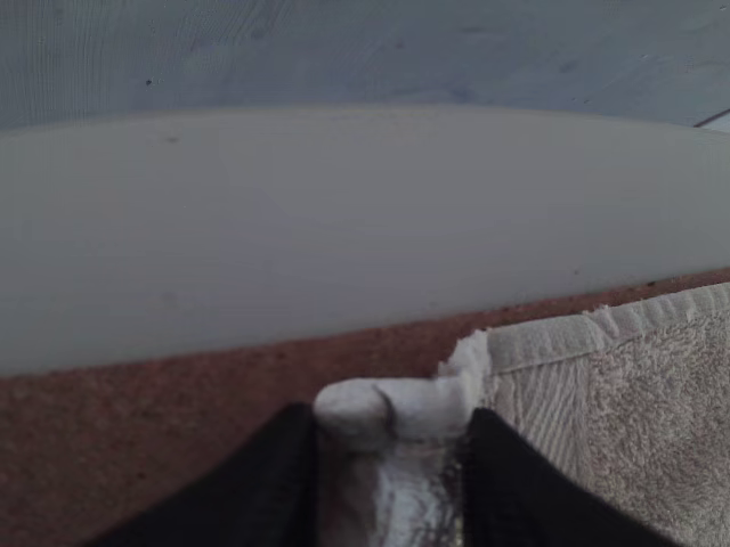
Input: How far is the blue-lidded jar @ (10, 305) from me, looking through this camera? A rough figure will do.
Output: I can't tell, because I don't see any blue-lidded jar.
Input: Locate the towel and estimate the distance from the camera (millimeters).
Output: (650, 399), 140 mm
